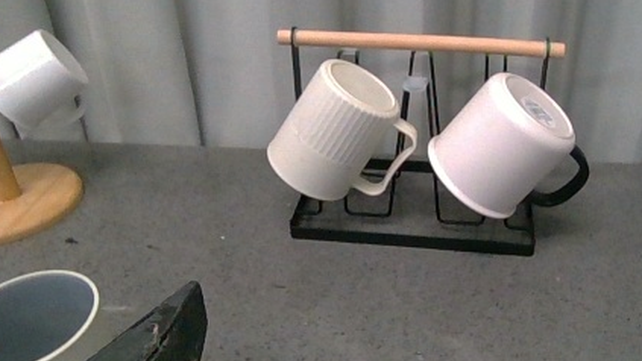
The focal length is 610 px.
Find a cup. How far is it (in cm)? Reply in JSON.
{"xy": [342, 117], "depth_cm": 47.4}
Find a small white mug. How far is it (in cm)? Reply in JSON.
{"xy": [29, 329], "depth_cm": 37.1}
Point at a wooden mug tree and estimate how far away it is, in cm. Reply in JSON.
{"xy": [8, 204], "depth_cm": 59.4}
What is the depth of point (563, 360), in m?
0.44
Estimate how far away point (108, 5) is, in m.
0.61
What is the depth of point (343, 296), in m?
0.50
